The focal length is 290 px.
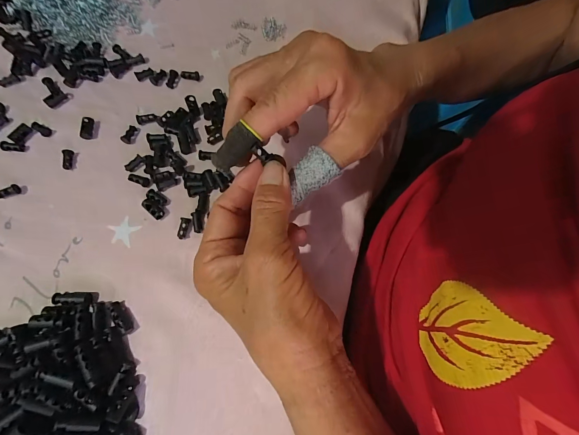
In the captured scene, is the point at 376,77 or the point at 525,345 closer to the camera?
the point at 525,345

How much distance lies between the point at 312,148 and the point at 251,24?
20.4cm

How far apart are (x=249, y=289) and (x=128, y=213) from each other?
0.152m

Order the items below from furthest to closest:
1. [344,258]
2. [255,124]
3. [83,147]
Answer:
[83,147] → [344,258] → [255,124]

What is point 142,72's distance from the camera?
280 millimetres

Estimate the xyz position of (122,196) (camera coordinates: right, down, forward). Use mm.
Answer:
(-140, -17, 247)

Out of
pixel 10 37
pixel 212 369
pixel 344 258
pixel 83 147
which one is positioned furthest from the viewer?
pixel 10 37

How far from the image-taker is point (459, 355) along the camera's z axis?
0.463 feet

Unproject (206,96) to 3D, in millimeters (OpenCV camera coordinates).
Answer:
(-78, -113, 276)

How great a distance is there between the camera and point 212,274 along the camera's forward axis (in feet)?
0.547

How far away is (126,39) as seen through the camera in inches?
11.69

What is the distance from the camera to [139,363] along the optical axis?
20.7 centimetres

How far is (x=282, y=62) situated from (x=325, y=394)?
0.183m

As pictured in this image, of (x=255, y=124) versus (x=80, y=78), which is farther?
(x=80, y=78)

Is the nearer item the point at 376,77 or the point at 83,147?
the point at 376,77

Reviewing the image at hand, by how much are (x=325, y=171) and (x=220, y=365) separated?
0.152 metres

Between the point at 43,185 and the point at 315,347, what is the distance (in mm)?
260

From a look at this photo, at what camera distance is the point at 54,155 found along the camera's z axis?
25.5 centimetres

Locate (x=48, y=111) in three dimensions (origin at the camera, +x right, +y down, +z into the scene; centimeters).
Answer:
(-22.1, -9.7, 27.0)

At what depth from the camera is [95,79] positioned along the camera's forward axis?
0.281 metres

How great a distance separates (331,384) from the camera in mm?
145

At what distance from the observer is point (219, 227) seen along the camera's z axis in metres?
0.181

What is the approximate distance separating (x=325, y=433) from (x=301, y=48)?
20.3 centimetres
